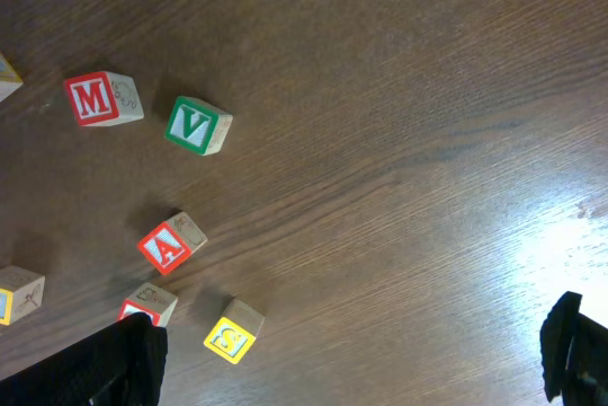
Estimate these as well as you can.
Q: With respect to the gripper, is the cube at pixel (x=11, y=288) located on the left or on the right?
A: Left.
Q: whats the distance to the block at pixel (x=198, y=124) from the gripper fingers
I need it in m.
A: Approx. 0.190 m.
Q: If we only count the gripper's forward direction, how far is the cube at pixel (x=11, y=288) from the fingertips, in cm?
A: Approx. 15.0 cm.
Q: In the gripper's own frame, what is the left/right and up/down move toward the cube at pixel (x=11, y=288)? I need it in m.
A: 0.247 m left, then 0.103 m down.
